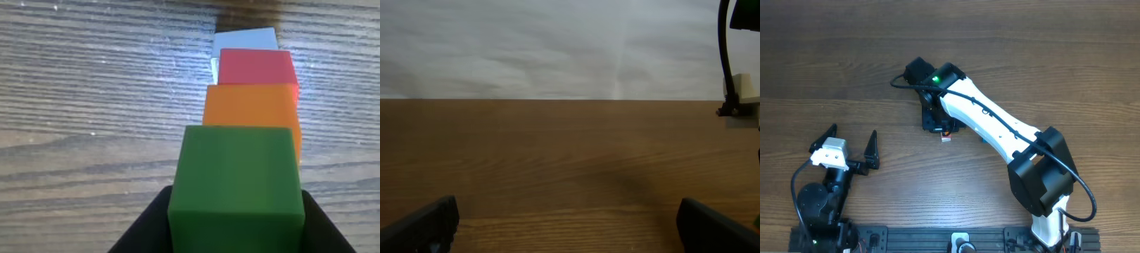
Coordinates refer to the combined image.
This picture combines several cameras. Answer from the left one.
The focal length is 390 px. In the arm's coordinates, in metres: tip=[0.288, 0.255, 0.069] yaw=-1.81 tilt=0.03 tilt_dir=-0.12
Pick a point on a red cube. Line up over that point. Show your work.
Red cube: pixel (256, 65)
Going straight down, the gripper lands at: (235, 210)
Error right in the image ≈ 0.006 m
Error up in the image ≈ 0.021 m
Image right, in the arm's axes = (cos(yaw), sin(yaw)) = (cos(-1.81), sin(-1.81)) = (-0.237, -0.972)
Image up, in the arm's axes = (-sin(yaw), cos(yaw)) = (0.972, -0.237)
Move = error right × image right + error up × image up = 0.006 × (-0.237, -0.972) + 0.021 × (0.972, -0.237) = (0.019, -0.011) m
Goal = tip + move = (0.288, 0.255) + (0.019, -0.011) = (0.307, 0.244) m
Length of the move = √(0.019² + (-0.011)²) = 0.022 m
Lined up already (within 0.02 m)? 0.022 ≥ 0.02, so no
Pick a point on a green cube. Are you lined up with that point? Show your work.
Green cube: pixel (236, 194)
Going straight down, the gripper lands at: (235, 210)
Error right in the image ≈ 0.000 m
Error up in the image ≈ 0.016 m
Image right, in the arm's axes = (cos(yaw), sin(yaw)) = (cos(-1.81), sin(-1.81)) = (-0.237, -0.972)
Image up, in the arm's axes = (-sin(yaw), cos(yaw)) = (0.972, -0.237)
Move = error right × image right + error up × image up = 0.000 × (-0.237, -0.972) + 0.016 × (0.972, -0.237) = (0.016, -0.004) m
Goal = tip + move = (0.288, 0.255) + (0.016, -0.004) = (0.304, 0.251) m
Length of the move = √(0.016² + (-0.004)²) = 0.016 m
Lined up (within 0.02 m)? 0.016 < 0.02, so yes
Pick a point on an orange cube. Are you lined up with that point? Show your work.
Orange cube: pixel (254, 105)
Going straight down, the gripper lands at: (235, 210)
Error right in the image ≈ 0.005 m
Error up in the image ≈ 0.018 m
Image right, in the arm's axes = (cos(yaw), sin(yaw)) = (cos(-1.81), sin(-1.81)) = (-0.237, -0.972)
Image up, in the arm's axes = (-sin(yaw), cos(yaw)) = (0.972, -0.237)
Move = error right × image right + error up × image up = 0.005 × (-0.237, -0.972) + 0.018 × (0.972, -0.237) = (0.016, -0.009) m
Goal = tip + move = (0.288, 0.255) + (0.016, -0.009) = (0.304, 0.246) m
Length of the move = √(0.016² + (-0.009)²) = 0.018 m
Lined up (within 0.02 m)? 0.018 < 0.02, so yes
